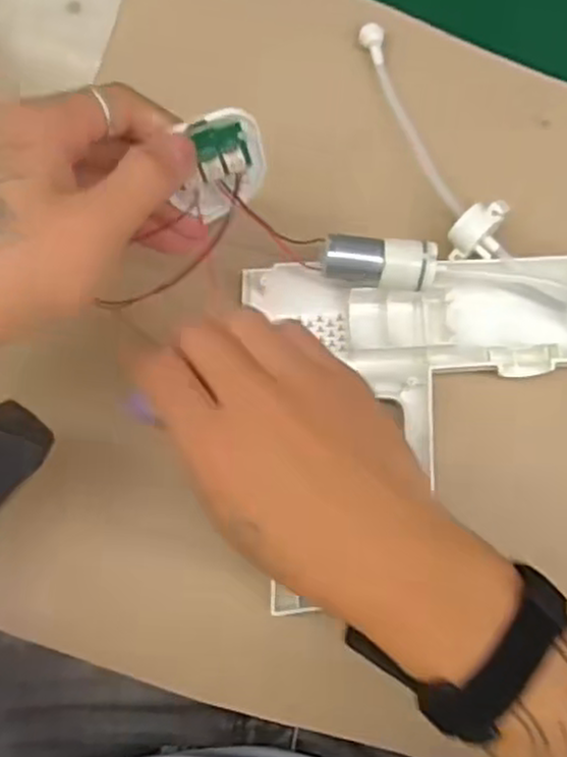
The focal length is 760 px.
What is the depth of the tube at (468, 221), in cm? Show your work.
Endpoints: (378, 25), (482, 260)
Physical size ≈ 14.4 cm
Size in the image = √((482 − 378)² + (260 − 25)²) = 257 px
Depth = focal length × physical size / size in the image = 760 × 14.4 / 257 = 42.6 cm
